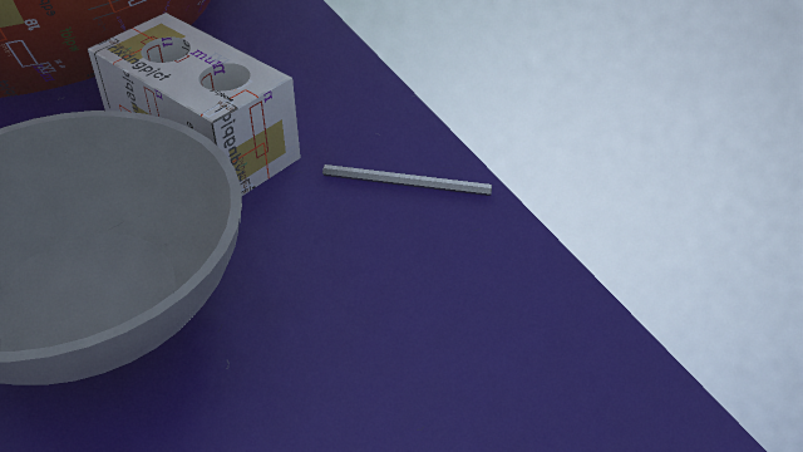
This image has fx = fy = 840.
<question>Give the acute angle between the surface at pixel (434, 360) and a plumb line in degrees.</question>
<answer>90°.</answer>
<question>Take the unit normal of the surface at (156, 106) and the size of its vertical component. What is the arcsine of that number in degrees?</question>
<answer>0°.</answer>
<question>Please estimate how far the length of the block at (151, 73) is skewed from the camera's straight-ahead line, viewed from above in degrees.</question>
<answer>49°.</answer>
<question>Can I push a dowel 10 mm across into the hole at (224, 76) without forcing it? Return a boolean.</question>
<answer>True</answer>
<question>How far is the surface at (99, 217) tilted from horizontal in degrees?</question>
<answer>35°.</answer>
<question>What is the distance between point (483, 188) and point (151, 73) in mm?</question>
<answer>117 mm.</answer>
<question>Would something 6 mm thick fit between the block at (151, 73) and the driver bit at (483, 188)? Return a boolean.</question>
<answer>True</answer>
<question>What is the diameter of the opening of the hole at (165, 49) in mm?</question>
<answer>17 mm.</answer>
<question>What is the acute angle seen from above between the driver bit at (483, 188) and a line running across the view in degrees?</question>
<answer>11°.</answer>
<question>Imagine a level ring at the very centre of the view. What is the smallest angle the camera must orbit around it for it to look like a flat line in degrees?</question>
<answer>43°.</answer>
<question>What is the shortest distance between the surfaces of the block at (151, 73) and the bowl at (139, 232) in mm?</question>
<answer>7 mm.</answer>
